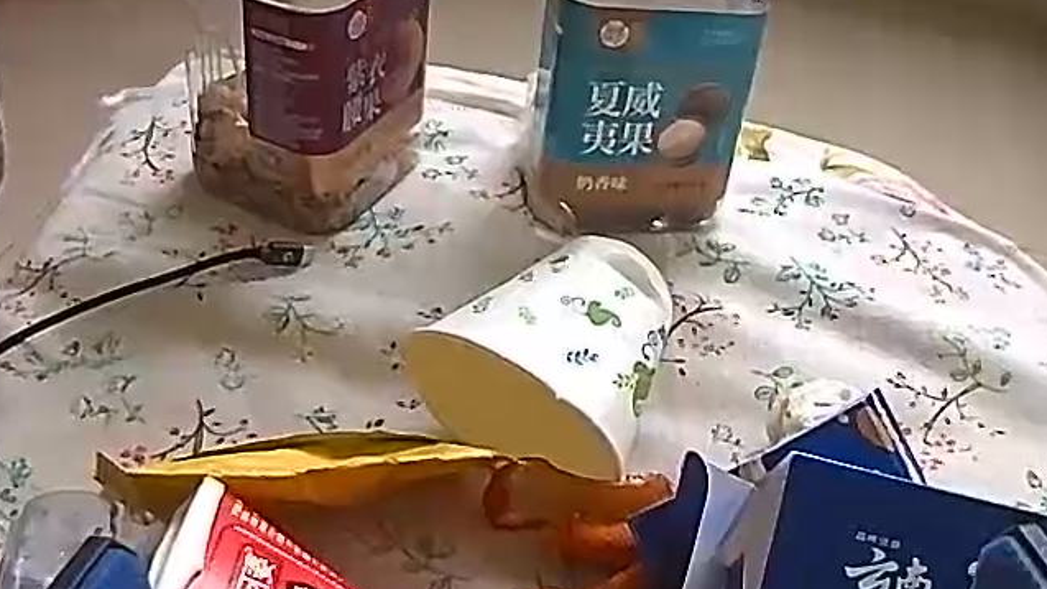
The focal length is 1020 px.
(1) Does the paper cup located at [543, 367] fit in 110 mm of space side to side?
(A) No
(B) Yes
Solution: B
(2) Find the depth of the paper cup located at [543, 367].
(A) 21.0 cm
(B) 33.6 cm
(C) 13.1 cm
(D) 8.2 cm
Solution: B
